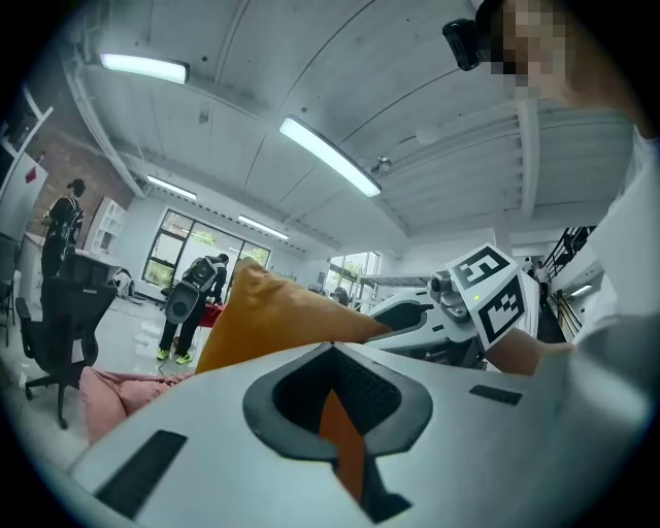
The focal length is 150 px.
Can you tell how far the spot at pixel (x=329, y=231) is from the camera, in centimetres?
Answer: 361.2 cm
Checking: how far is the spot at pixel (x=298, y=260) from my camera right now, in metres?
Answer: 5.480 m
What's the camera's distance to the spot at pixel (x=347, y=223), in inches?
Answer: 121.6 in
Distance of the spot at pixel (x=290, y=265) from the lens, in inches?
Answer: 207.8 in
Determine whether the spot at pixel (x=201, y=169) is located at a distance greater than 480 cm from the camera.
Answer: no
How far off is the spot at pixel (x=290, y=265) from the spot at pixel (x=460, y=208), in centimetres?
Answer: 484.5 cm
